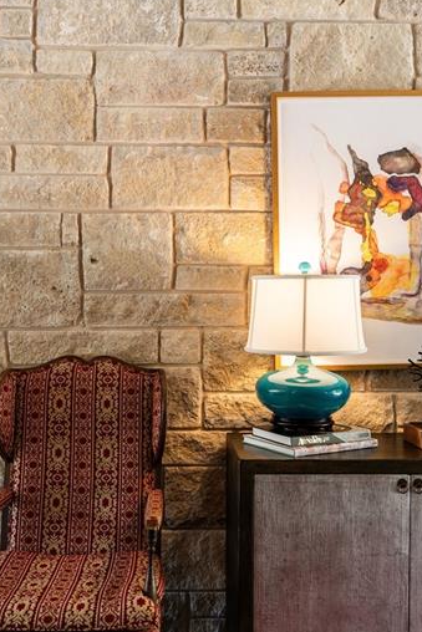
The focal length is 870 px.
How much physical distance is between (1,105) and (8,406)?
3.47 ft

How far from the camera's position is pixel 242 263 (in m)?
3.10

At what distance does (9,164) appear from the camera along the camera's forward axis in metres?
3.05

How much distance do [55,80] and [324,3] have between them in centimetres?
99

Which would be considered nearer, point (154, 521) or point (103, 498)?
point (154, 521)

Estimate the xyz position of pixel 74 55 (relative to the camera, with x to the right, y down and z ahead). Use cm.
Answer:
(-48, -91, 305)

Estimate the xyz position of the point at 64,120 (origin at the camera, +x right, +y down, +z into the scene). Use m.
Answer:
(-0.52, -0.69, 3.05)

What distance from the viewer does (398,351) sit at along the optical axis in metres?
3.10

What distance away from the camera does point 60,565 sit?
8.31 ft

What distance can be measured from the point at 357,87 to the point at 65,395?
4.87 ft

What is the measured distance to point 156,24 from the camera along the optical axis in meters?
3.06

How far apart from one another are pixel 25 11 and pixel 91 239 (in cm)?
83

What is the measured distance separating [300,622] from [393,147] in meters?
1.63

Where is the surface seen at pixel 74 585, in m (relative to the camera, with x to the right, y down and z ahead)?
(-0.38, 0.74, 2.36)

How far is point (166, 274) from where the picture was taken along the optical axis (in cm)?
308

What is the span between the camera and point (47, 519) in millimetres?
2799

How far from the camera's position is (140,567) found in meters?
2.52

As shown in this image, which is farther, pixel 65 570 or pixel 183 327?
pixel 183 327

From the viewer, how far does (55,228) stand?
3.06 metres

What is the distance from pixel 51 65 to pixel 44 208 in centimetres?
50

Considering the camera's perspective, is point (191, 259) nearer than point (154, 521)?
No
